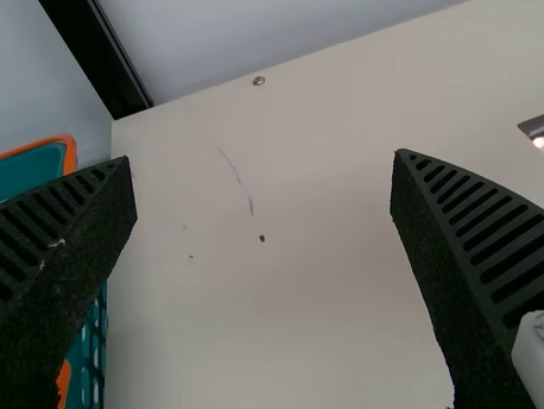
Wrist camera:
Is the teal basket seen at 16,172 more remote from the camera than pixel 342,245? (Y/N)
Answer:
Y
Give me the depth of pixel 436,363.
Answer:
Approximately 29 centimeters
What distance is there between pixel 456,262 and the teal basket seen at 16,172?
Answer:
Approximately 46 centimeters
At what distance from the camera does pixel 50,193 appear?
Answer:
Approximately 11 centimeters
Give the depth of pixel 255,79 relative to the camera.
Answer:
Approximately 51 centimeters
What is the depth value of pixel 456,262?
Answer:
Approximately 9 centimeters
Pixel 269,406 is how far from the camera?
Answer:
Approximately 30 centimeters
What's the camera's distance to pixel 517,394?
Answer:
Approximately 7 centimeters
